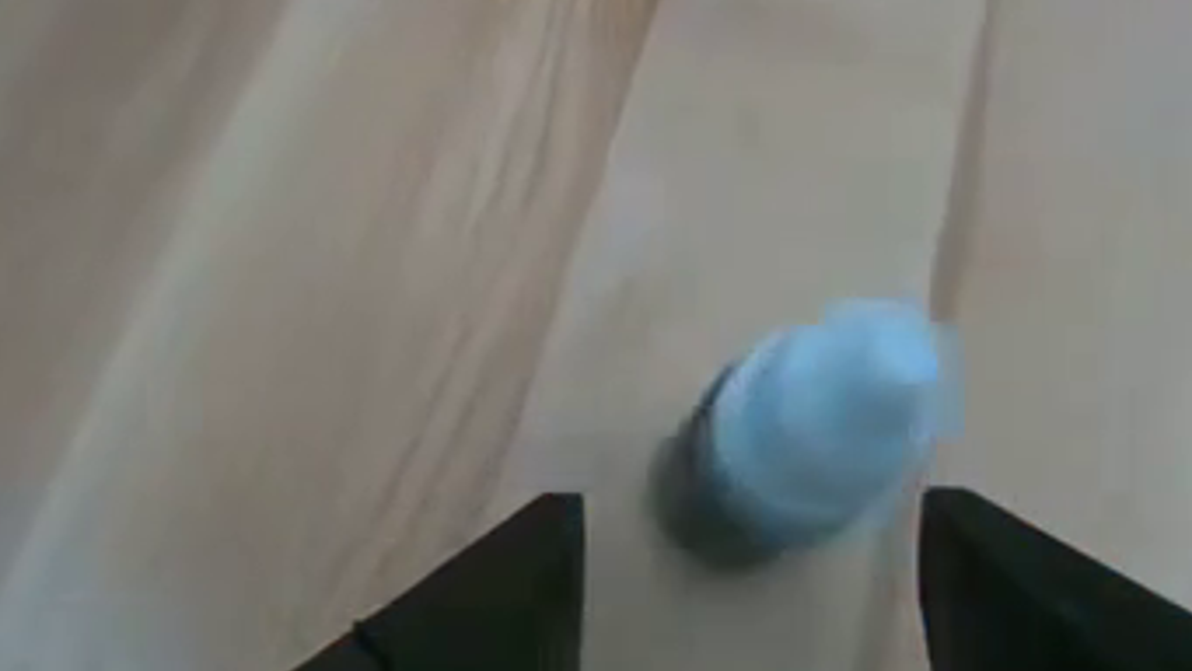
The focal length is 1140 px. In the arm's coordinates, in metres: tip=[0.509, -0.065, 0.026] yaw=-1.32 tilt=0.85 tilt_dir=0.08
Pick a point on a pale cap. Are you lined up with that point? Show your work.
Pale cap: pixel (798, 431)
Where the gripper would land if it went straight down: (718, 598)
Offset right in the image ≈ 0.003 m
Offset up in the image ≈ 0.011 m
Image right, in the arm's axes = (cos(yaw), sin(yaw)) = (cos(-1.32), sin(-1.32)) = (0.248, -0.969)
Image up, in the arm's axes = (-sin(yaw), cos(yaw)) = (0.969, 0.248)
Move = offset right * image right + offset up * image up = 0.003 * (0.248, -0.969) + 0.011 * (0.969, 0.248) = (0.011, 0.000) m
Target = tip + move = (0.509, -0.065) + (0.011, 0.000) = (0.520, -0.065) m
Length of the move = sqrt(0.011^2 + 0.000^2) = 0.011 m
Lined up (within 0.02 m)? 0.011 < 0.02, so yes
